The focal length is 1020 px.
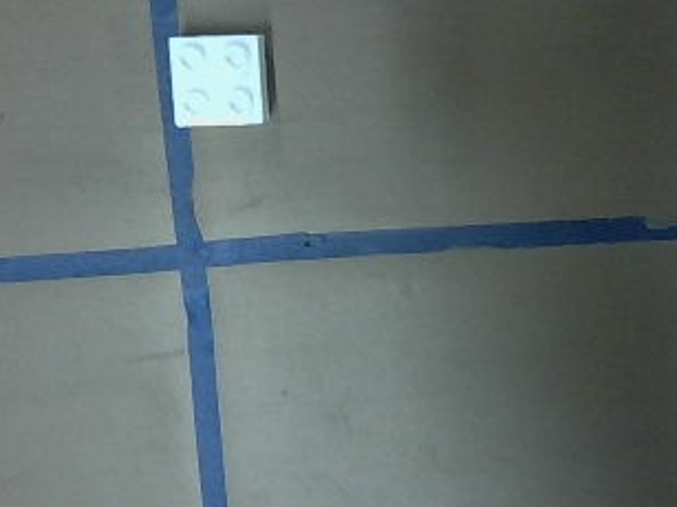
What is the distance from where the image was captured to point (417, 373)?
0.410m

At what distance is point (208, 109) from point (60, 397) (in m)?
0.136

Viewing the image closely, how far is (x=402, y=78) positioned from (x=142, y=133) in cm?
10.1

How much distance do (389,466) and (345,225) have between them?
10.1 centimetres

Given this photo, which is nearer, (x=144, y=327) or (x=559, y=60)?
(x=559, y=60)

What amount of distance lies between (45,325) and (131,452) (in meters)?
0.062

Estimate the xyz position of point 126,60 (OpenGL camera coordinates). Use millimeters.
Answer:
(-80, 73, -389)

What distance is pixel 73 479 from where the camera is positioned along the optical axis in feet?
1.402

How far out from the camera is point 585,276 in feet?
1.302

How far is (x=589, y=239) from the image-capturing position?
39.4 centimetres

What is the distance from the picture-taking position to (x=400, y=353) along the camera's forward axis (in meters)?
0.408

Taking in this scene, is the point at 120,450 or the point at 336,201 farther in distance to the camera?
the point at 120,450

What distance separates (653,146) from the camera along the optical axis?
0.384m

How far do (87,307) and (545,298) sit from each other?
0.180 m

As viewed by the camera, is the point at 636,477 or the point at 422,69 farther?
the point at 636,477

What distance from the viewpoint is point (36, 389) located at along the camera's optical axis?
1.377ft

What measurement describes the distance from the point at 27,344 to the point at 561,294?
21.1 centimetres

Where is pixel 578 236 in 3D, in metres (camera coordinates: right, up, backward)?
(0.094, 0.006, -0.394)

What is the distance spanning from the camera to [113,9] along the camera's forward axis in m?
0.385

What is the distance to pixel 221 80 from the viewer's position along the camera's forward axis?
1.212 feet

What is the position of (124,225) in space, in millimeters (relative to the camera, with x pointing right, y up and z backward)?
(-83, 11, -403)
